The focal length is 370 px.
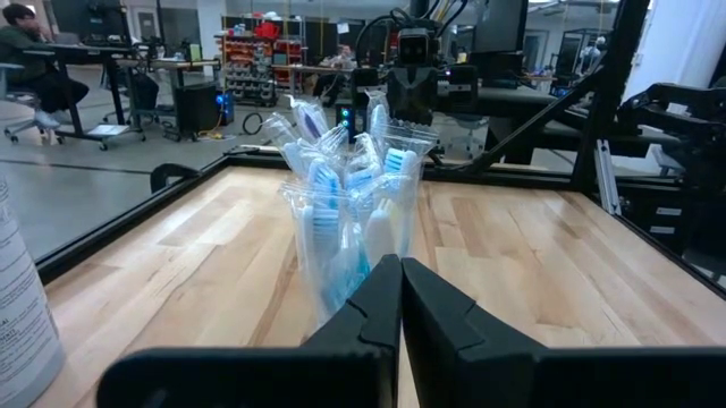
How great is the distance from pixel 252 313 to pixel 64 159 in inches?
112.02

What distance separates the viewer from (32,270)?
24.2 cm

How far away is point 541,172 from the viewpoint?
54.7 cm

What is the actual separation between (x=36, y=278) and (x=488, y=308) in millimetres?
327

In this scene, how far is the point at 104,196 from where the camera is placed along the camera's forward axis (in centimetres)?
198.4

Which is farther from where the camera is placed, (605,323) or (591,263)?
(591,263)

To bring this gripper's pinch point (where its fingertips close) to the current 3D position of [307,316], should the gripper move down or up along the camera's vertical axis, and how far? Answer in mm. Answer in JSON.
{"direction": "down", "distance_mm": 64}

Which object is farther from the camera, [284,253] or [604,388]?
[284,253]

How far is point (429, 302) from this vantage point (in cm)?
7.5

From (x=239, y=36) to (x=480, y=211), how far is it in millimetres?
3741

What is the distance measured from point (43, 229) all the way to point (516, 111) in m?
2.067

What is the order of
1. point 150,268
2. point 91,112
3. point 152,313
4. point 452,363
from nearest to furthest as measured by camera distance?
point 452,363, point 152,313, point 150,268, point 91,112

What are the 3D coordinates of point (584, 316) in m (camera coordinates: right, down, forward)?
(0.177, 0.089, 0.296)

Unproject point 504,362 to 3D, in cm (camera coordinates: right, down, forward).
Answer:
(1.6, 1.8, 4.3)

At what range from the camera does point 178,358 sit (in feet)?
0.115

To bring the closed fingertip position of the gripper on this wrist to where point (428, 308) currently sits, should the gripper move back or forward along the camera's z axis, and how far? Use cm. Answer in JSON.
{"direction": "back", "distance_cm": 3.6}

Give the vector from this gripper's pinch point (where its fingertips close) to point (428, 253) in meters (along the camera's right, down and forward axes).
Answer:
(0.051, 0.026, 0.252)

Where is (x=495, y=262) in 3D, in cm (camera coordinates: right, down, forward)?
(12.4, 5.3, 35.4)

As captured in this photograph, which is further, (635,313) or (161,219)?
(161,219)

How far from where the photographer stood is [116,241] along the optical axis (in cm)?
34.8

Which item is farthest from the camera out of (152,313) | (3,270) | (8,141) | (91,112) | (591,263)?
(91,112)

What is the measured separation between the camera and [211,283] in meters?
0.306

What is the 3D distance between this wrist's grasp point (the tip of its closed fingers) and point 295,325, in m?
0.187

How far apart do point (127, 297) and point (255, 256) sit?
4.10 inches

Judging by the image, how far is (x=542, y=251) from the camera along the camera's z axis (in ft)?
1.224

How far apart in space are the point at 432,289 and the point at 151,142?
3134mm

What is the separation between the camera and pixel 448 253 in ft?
1.191
